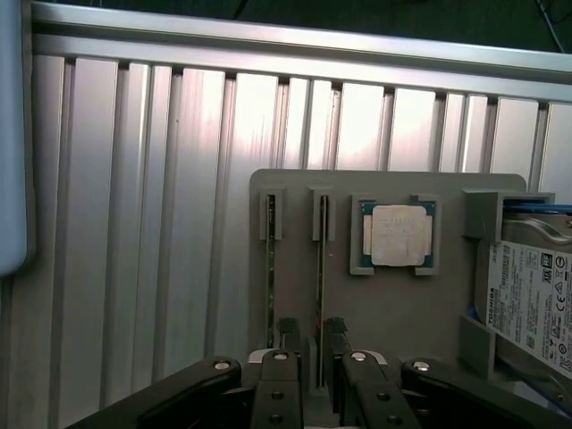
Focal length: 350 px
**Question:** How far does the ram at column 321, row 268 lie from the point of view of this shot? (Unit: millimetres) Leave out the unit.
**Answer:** 241

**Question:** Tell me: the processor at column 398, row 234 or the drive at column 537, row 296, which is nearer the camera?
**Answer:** drive

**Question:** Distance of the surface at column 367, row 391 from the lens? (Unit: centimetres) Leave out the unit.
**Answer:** 8.6

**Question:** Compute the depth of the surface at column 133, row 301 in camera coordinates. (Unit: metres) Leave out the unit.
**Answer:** 0.269

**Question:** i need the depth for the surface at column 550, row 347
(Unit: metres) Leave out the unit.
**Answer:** 0.185

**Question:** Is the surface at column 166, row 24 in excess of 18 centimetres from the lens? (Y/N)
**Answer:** Y.

